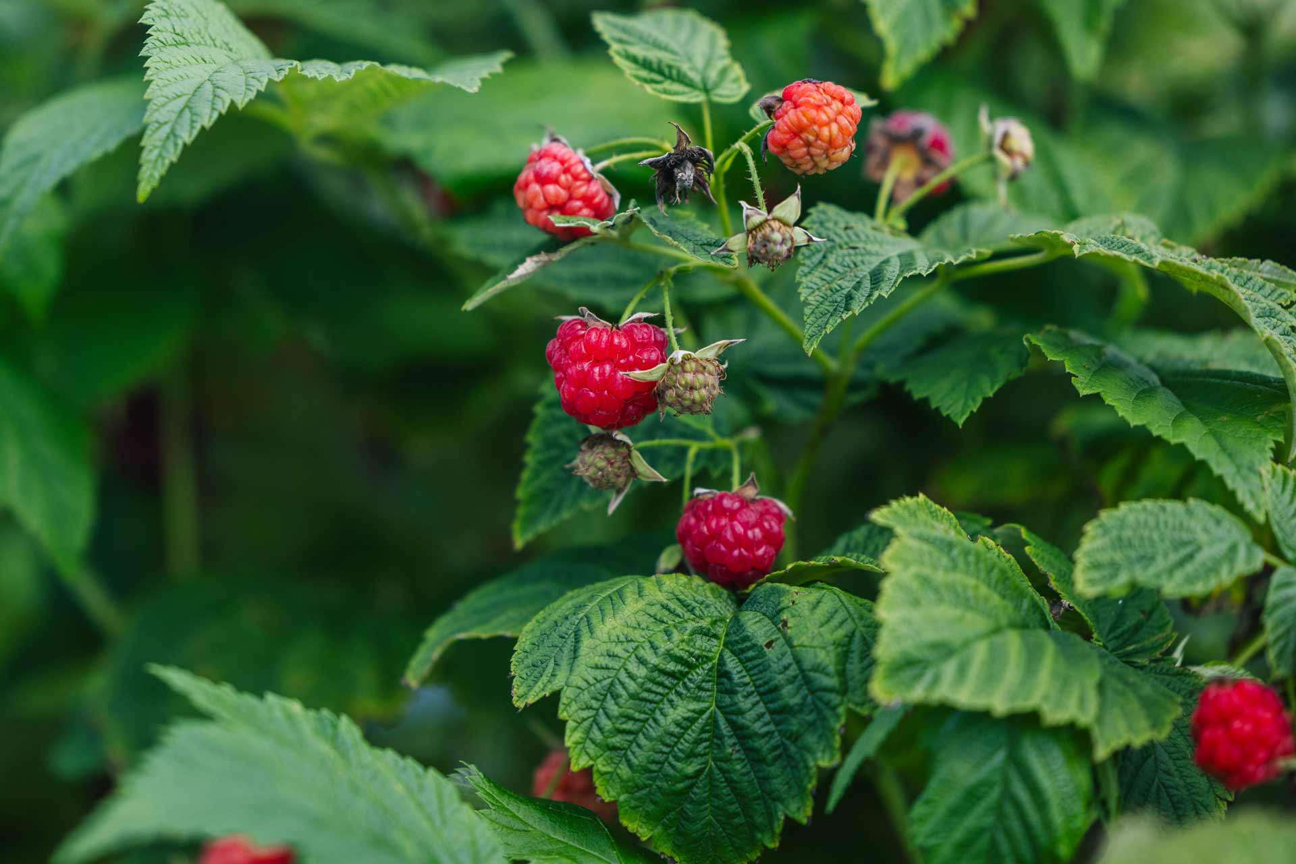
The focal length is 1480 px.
1. depth of the berry stem at x=939, y=181
Reply in plain English.
The image puts the berry stem at x=939, y=181 at a depth of 26.8 centimetres.
2. Estimate the distance between the camera and the green leaf at x=501, y=609. Reply in plain English.
Relative to the camera, the green leaf at x=501, y=609 sits at a depth of 26.3 centimetres.
3. How much distance separates the camera from the ripe red raspberry at x=603, y=368? Reply in plain English.
Along the camera's viewing axis, the ripe red raspberry at x=603, y=368 is 23.2 centimetres out.
4. Please compute the straight-line distance between the point at x=121, y=678 and the ripe red raspberry at x=603, y=368. Reply in plain English.
The distance separating the point at x=121, y=678 and the ripe red raspberry at x=603, y=368 is roughly 19.0 centimetres.
5. Is the point at x=742, y=720 nearer than 9 centimetres to the camera or not?
Nope.
6. Depth estimate for the orange unripe raspberry at x=811, y=126, please. Reply in plain English.
The depth of the orange unripe raspberry at x=811, y=126 is 22.8 centimetres.
7. Depth reading at the point at x=121, y=678? Reply in plain English.
Measured from the camera, the point at x=121, y=678 is 36.0 centimetres away.
8. Which is farther from the spot the photo was taken from, the point at x=28, y=181 or the point at x=902, y=617? Reply in plain English.
Between the point at x=28, y=181 and the point at x=902, y=617, the greater distance from the camera belongs to the point at x=28, y=181.
